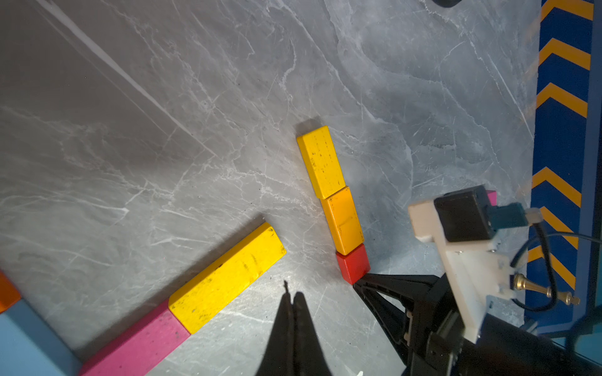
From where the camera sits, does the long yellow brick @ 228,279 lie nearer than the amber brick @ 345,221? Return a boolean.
true
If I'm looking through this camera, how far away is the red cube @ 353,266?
Its depth is about 8.8 inches.
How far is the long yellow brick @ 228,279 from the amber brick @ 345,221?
4.7 inches or so.
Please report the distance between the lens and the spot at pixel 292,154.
It's about 7.8 inches away.
